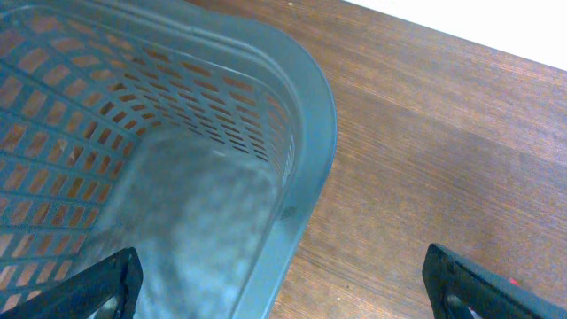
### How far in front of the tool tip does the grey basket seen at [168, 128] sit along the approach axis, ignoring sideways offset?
335 millimeters

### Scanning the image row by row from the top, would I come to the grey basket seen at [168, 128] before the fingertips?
Yes

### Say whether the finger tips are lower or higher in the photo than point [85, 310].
Higher

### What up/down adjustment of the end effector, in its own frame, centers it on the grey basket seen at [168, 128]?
73 millimeters down

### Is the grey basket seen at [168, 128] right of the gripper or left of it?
Left

